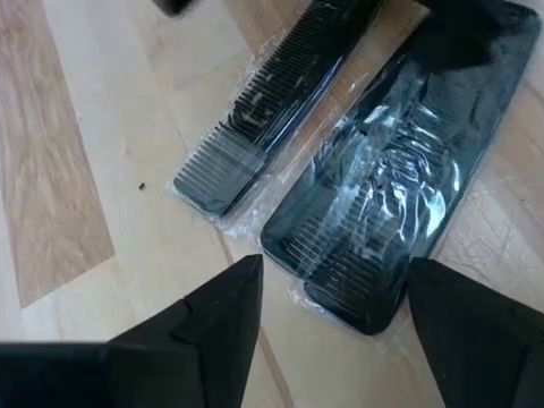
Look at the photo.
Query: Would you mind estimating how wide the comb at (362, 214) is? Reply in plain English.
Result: Approximately 48 mm.
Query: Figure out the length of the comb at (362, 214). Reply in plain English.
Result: Approximately 103 mm.
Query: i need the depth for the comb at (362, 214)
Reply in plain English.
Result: 122 mm or so.
